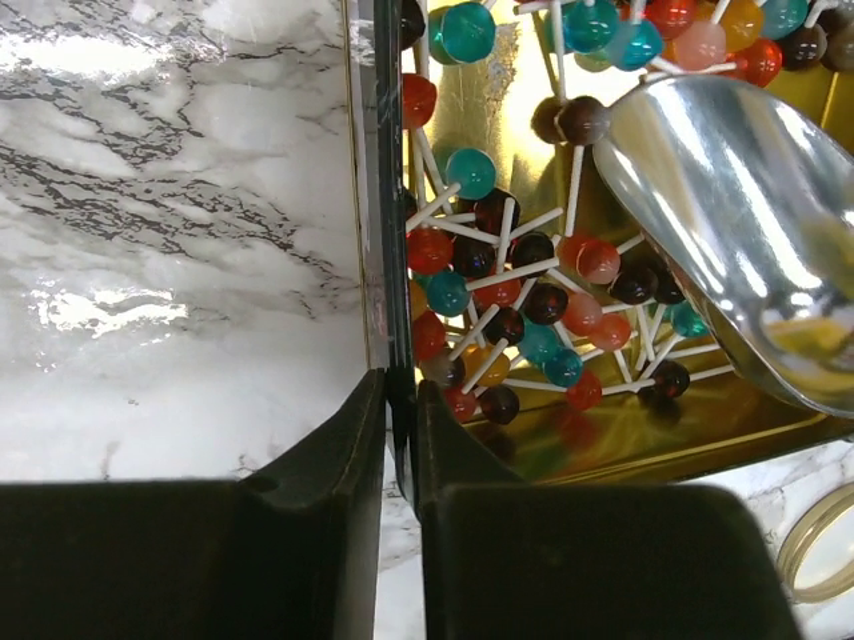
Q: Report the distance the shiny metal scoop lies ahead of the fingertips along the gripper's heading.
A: Approximately 0.042 m.
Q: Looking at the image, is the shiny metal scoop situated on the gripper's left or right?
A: Confirmed: right.
